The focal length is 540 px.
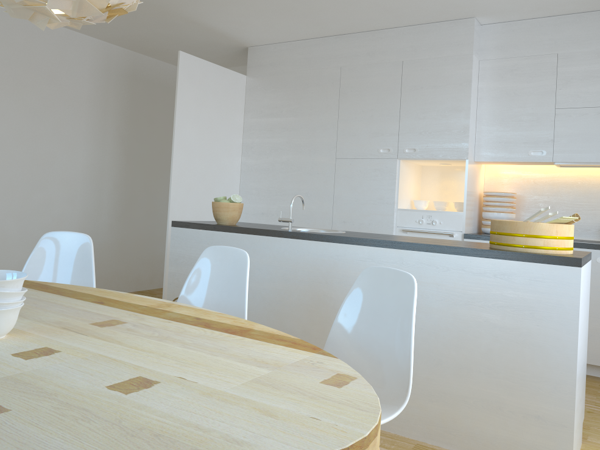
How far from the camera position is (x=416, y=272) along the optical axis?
267 centimetres

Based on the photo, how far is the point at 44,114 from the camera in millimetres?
5085

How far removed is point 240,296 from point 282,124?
322 centimetres

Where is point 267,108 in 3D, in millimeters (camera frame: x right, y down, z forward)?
(-330, -1173, 5347)

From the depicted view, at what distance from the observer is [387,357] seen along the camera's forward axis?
1.84 m

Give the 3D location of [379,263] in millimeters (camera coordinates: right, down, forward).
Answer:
(405, 198, 2778)

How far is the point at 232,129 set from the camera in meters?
5.37

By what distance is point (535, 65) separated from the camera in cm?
422

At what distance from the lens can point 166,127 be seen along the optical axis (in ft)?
21.1

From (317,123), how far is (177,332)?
12.3ft

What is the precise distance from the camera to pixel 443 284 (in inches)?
103

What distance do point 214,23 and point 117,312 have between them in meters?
3.71

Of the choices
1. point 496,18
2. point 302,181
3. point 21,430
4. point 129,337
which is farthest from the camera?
point 302,181

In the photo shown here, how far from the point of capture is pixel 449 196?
4.97m

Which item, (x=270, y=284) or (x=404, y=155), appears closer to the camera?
(x=270, y=284)

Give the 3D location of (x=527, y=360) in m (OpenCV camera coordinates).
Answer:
(1.00, 0.59, 2.41)

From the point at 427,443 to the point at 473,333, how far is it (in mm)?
589

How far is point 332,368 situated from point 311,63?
4.22m

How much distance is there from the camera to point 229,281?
2378 millimetres

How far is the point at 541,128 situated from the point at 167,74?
4236 mm

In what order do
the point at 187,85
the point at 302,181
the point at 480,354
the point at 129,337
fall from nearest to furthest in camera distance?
the point at 129,337 → the point at 480,354 → the point at 187,85 → the point at 302,181

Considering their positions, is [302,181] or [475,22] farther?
[302,181]
